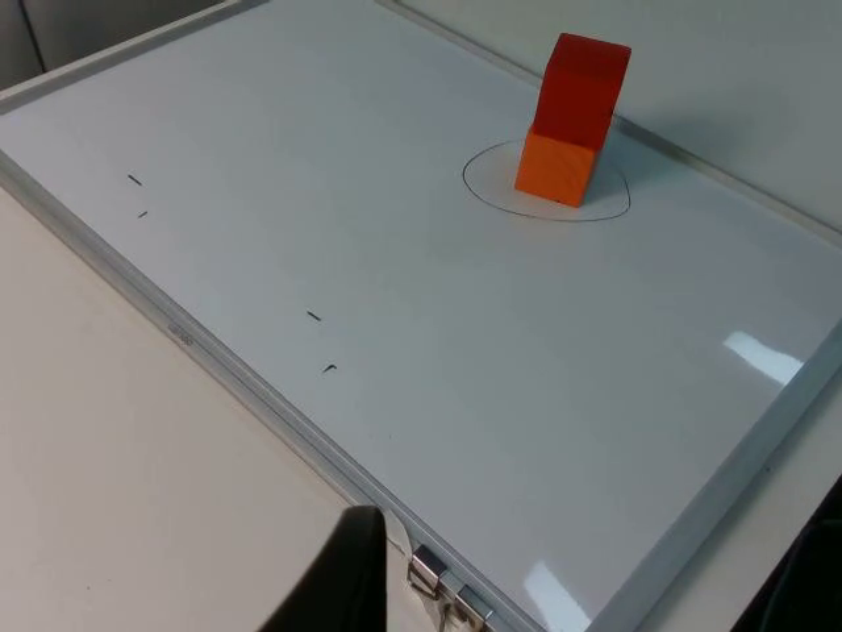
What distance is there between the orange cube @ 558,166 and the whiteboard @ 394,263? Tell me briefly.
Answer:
13.6 cm or so.
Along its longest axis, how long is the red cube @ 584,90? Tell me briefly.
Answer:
I'd put the red cube @ 584,90 at 6.8 cm.
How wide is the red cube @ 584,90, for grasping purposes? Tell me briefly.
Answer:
It measures about 4.8 cm.
